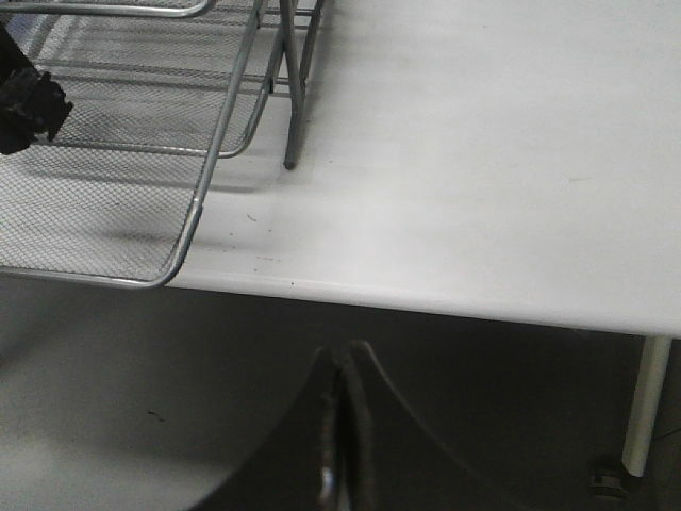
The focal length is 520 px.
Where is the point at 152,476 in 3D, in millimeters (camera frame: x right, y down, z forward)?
(-367, 463, 1051)

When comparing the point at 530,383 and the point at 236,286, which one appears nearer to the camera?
the point at 236,286

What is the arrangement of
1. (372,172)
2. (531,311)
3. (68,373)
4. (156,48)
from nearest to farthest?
1. (531,311)
2. (372,172)
3. (156,48)
4. (68,373)

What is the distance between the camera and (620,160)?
1.480ft

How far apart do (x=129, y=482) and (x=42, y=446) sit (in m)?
0.220

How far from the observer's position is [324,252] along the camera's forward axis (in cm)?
42.0

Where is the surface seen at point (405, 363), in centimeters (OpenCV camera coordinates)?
(13.6, 23.8, 103.7)

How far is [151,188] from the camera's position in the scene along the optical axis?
460mm

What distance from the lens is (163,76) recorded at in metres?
0.518

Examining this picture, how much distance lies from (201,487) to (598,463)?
749 millimetres

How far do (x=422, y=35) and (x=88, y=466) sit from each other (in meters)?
1.037

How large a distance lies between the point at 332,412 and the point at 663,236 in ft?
1.367

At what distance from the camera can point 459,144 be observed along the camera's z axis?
0.469m

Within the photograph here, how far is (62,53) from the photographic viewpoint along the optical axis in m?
0.540

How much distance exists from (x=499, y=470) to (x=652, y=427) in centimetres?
27.5

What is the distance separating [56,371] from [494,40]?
3.724ft

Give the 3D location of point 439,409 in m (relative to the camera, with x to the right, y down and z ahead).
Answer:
(0.202, 0.326, 1.034)

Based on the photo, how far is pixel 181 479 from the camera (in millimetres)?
1041

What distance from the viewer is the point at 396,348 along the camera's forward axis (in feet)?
3.316

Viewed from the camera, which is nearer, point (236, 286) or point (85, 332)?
point (236, 286)

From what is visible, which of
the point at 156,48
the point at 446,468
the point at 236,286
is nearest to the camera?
the point at 446,468

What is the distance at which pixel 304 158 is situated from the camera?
47.0 centimetres

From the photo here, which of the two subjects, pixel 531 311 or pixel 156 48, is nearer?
pixel 531 311
